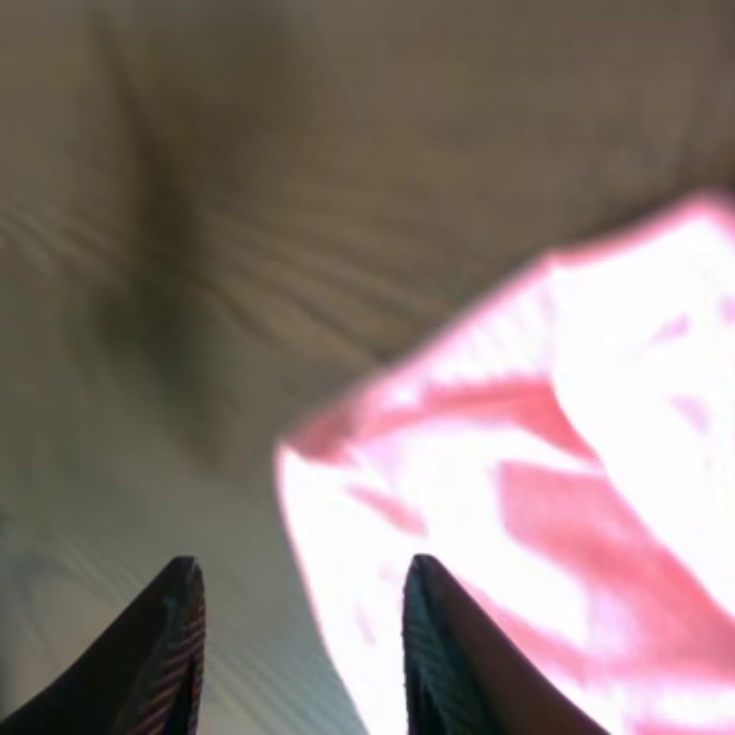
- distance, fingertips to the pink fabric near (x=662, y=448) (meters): 0.15
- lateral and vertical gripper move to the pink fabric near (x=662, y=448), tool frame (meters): right 0.11, down 0.03
